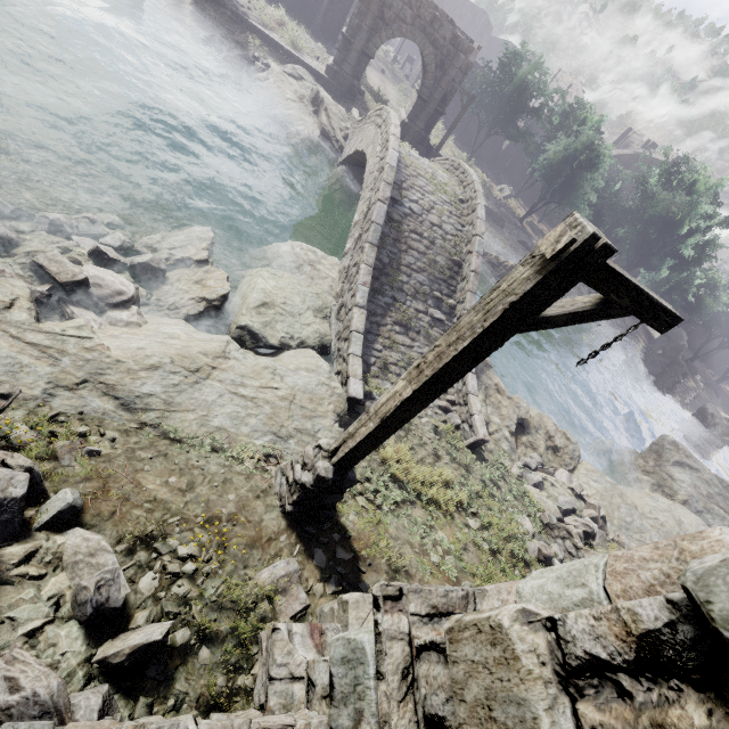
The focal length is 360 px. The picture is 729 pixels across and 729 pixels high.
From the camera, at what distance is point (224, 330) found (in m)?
8.15

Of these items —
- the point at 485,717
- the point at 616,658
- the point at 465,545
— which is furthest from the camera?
the point at 465,545

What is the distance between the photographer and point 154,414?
17.9 feet

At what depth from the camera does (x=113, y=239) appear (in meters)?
7.64

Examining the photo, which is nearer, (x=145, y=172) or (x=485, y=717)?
(x=485, y=717)

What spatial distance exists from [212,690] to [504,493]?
6951mm

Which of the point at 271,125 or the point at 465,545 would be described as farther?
the point at 271,125

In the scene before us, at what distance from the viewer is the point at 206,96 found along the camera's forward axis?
1714 centimetres

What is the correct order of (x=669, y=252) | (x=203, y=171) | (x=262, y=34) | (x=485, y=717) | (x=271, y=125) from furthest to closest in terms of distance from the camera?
(x=669, y=252) → (x=262, y=34) → (x=271, y=125) → (x=203, y=171) → (x=485, y=717)

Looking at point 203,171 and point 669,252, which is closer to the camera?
point 203,171

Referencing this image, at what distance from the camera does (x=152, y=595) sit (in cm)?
346

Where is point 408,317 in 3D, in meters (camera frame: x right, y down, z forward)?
(1.31, -1.41, 10.90)

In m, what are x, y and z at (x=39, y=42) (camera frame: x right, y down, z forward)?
(-11.39, -11.27, 12.77)

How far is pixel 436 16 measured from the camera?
68.9 feet

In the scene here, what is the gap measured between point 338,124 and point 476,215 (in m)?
11.3

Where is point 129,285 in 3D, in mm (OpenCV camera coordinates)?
(-4474, -1506, 6934)

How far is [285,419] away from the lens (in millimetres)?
6520

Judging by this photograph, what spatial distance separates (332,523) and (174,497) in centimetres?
208

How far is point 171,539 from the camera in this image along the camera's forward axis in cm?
390

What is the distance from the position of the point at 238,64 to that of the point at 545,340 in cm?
2359

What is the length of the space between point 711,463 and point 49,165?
4684 centimetres

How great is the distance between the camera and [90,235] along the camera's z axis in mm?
7742

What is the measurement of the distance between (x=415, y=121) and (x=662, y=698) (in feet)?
96.1
